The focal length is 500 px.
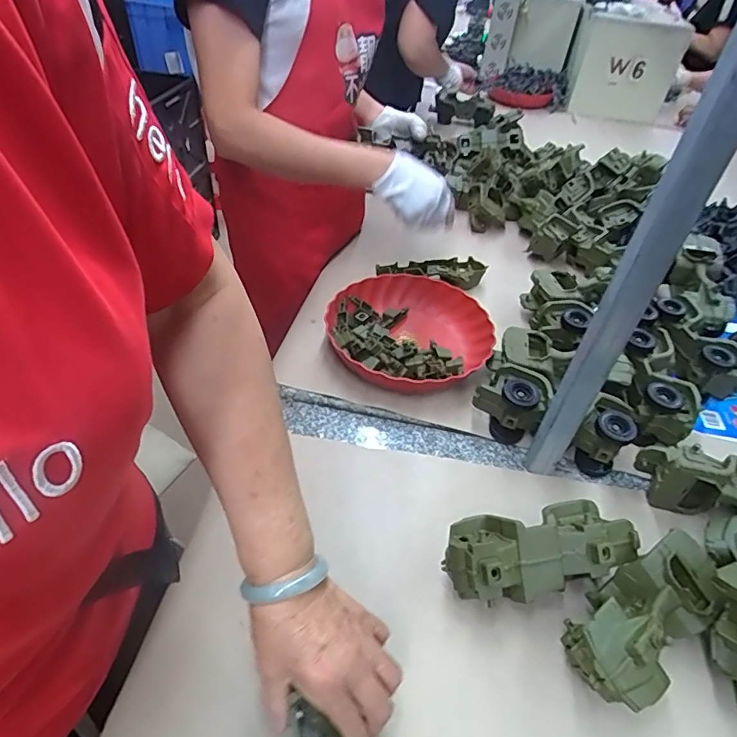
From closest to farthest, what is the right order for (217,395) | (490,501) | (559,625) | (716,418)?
(217,395) → (559,625) → (490,501) → (716,418)

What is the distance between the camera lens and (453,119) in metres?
1.640

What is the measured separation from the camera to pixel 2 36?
159 millimetres

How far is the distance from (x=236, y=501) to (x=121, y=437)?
6.28 inches

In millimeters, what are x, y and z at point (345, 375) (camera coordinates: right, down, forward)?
(-34, 10, 725)

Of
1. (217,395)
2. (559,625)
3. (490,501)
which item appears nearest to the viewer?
(217,395)

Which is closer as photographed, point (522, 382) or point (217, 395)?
point (217, 395)

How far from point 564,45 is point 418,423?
2.270 meters

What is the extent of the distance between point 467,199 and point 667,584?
0.869 m

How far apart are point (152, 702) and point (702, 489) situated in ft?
1.958

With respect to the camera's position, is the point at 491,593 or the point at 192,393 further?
the point at 491,593

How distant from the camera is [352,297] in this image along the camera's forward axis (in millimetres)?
804

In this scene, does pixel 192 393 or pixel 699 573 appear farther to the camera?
pixel 699 573

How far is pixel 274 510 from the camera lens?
0.366m

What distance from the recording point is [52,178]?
0.187 m

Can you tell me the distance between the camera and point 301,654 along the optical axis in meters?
0.352

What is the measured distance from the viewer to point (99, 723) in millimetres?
410

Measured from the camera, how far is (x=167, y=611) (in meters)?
0.463

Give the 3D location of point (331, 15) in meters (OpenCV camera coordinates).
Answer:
(-0.055, -0.521, 0.744)

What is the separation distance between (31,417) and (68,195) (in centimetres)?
8.7

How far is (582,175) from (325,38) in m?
0.672

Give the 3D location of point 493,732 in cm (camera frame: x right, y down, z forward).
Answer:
(10.6, 30.9, 42.7)

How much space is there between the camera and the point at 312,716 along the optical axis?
1.247ft
